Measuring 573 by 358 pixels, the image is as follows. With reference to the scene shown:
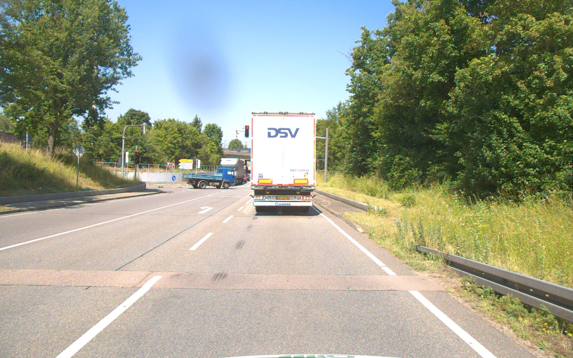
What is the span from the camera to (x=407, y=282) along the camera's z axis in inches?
276

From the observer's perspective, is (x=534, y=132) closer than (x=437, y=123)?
Yes

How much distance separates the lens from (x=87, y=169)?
37.0m

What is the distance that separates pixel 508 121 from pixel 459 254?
347 inches

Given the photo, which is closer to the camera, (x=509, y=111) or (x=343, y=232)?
(x=343, y=232)

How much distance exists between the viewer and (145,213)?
18.9 metres

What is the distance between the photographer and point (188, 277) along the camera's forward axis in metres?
7.12

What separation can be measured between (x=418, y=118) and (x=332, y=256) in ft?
49.1

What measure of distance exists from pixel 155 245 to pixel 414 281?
585 cm

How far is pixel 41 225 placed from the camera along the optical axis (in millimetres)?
14119

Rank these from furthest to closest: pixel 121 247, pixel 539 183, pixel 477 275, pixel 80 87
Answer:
pixel 80 87 > pixel 539 183 > pixel 121 247 > pixel 477 275

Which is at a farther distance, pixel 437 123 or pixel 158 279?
pixel 437 123

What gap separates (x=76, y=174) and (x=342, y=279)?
32071mm

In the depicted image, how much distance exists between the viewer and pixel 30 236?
11.7 meters

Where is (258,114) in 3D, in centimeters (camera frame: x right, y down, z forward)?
(-127, -230, 1876)

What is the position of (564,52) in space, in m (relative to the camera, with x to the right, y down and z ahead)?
(7.29, -3.14, 12.85)

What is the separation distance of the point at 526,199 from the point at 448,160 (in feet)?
30.8

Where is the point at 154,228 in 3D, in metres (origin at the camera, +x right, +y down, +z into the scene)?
(-3.91, 1.43, 13.74)

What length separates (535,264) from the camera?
336 inches

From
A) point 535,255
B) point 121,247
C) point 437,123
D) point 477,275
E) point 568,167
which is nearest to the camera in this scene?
point 477,275

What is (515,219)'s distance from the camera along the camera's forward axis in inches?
499

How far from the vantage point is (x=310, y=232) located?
13.5m

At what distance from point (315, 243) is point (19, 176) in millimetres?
20713
